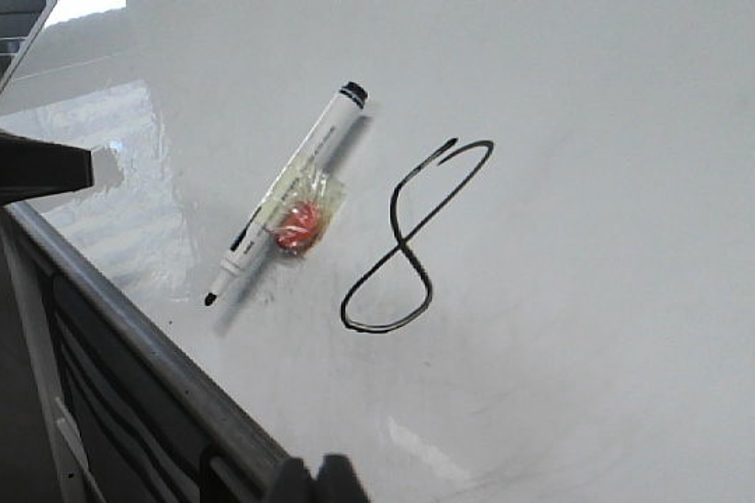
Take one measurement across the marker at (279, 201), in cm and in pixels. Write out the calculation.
Real size ≈ 14.9 cm
Endpoints: (206, 305), (360, 87)
Apparent size = sqrt((360 - 206)^2 + (305 - 87)^2) = 267 px
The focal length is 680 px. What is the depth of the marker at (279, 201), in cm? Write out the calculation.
Depth = focal length * real size / apparent size = 680 * 14.9 / 267 = 37.9 cm
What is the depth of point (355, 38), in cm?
40.7
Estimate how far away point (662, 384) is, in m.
0.22
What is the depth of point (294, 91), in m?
0.43
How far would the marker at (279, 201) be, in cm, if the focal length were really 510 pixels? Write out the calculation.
Depth = focal length * real size / apparent size = 510 * 14.9 / 267 = 28.5 cm
